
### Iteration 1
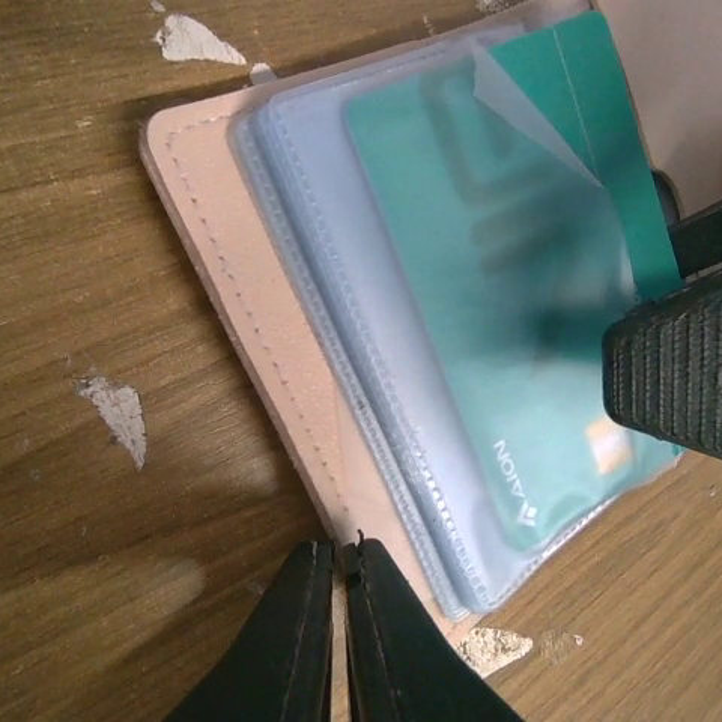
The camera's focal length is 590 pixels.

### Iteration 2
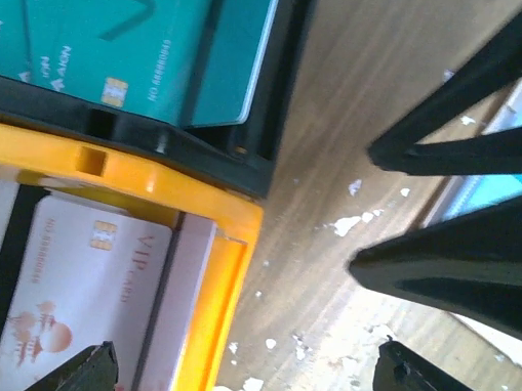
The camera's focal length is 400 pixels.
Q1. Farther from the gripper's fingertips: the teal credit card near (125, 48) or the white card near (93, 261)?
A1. The teal credit card.

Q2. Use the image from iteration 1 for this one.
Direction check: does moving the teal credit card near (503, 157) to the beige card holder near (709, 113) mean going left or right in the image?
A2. Right.

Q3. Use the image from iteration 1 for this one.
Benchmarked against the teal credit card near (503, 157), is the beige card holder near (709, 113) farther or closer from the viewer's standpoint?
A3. Farther.

